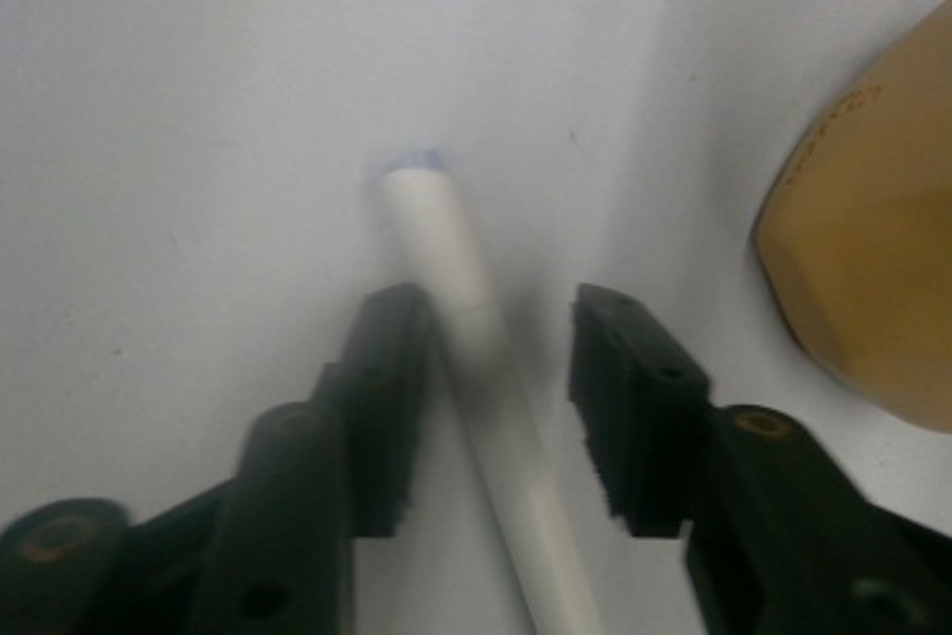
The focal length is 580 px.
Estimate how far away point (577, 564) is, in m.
0.108
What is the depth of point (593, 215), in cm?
11.4
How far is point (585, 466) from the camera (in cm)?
11.7
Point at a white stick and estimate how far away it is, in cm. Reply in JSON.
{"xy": [429, 215], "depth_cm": 10.0}
